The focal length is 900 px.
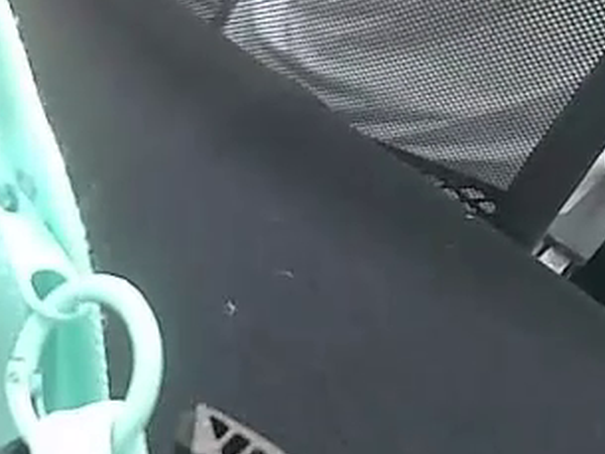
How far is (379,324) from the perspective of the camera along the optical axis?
17.64 inches

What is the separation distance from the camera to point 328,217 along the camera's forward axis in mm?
497

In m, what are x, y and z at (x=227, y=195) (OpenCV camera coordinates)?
(-0.040, -0.017, 0.482)

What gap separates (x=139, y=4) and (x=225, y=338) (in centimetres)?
28.4

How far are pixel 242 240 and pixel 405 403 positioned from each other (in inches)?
4.50

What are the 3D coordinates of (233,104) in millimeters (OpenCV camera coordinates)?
(-42, -74, 548)

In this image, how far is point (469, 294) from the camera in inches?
19.17

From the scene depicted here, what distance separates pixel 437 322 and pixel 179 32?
0.853ft

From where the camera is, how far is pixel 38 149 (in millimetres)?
140

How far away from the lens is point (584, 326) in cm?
49.9

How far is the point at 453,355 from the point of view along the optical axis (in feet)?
1.47

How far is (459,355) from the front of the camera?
450mm

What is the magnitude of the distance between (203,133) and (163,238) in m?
0.10

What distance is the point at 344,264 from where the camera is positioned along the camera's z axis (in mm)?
472

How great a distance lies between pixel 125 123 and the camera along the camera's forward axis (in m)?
0.50

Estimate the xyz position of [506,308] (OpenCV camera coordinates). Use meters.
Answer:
(0.105, 0.043, 0.489)
